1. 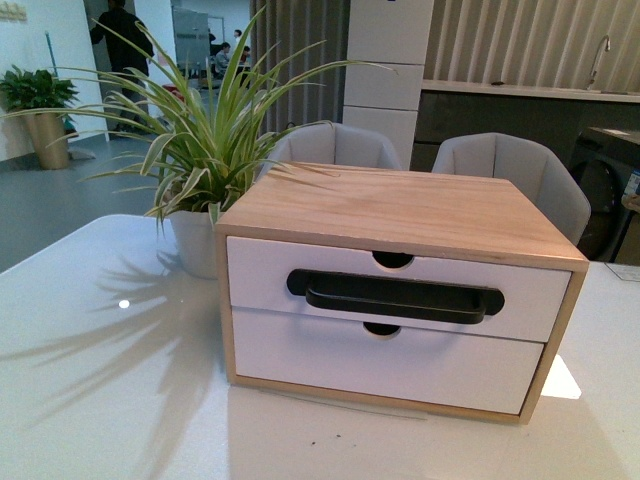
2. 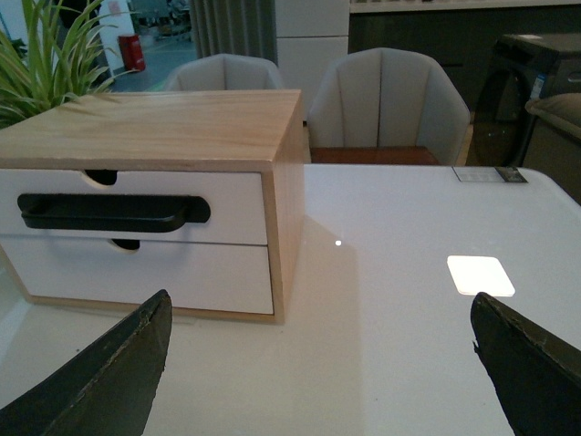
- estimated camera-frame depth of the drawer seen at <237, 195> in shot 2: 33.6 cm
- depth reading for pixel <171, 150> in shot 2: 34.6 cm
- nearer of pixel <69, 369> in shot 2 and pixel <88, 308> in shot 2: pixel <69, 369> in shot 2
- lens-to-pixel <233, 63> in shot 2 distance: 118.4 cm
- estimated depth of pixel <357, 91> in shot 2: 114.6 cm
